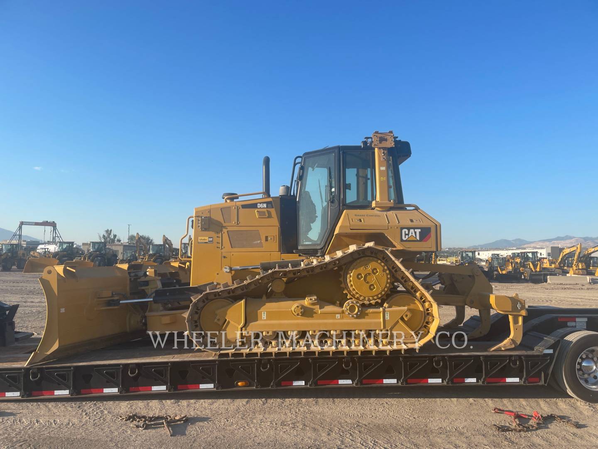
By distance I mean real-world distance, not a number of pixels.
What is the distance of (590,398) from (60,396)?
7363 mm

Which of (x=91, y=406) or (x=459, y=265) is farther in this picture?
(x=459, y=265)

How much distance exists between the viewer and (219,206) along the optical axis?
647 cm

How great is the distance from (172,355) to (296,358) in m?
1.85

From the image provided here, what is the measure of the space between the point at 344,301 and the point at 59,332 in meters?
4.05

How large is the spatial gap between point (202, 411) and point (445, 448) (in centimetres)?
301

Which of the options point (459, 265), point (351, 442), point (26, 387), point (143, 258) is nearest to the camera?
point (351, 442)

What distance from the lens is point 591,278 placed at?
31812mm

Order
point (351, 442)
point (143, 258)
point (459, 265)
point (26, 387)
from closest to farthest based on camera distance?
point (351, 442)
point (26, 387)
point (459, 265)
point (143, 258)

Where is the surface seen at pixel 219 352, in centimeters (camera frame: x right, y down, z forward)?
(-109, 176, 523)

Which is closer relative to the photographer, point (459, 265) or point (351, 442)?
point (351, 442)

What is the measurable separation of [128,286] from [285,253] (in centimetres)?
279

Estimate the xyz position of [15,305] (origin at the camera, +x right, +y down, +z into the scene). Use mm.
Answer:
(-5098, 1453, 6840)

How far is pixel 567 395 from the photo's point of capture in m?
5.67

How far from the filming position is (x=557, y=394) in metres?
5.75

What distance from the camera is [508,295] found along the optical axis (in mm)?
5918

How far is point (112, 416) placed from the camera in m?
4.91

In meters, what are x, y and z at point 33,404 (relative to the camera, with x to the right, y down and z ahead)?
(-3.66, 2.47, 5.23)

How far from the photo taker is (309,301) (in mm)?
5309

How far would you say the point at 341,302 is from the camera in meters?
5.54

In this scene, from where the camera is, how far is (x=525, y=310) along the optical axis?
18.7 feet

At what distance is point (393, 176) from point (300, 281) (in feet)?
7.47

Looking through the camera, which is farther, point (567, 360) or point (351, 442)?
point (567, 360)
